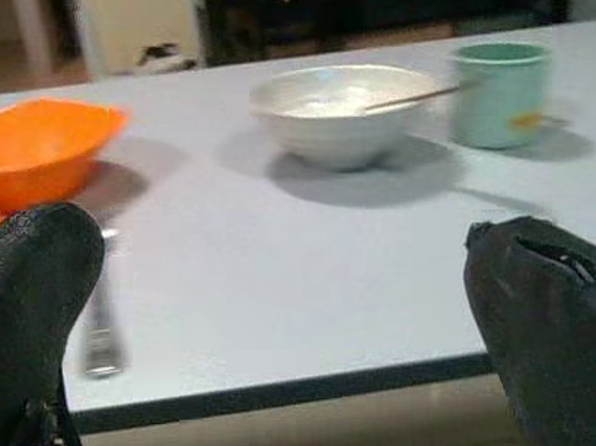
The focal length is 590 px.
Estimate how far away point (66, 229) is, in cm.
8.8
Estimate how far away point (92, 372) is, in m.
0.30
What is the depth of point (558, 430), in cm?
7.5
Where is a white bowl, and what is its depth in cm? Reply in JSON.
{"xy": [311, 134], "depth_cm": 45.7}
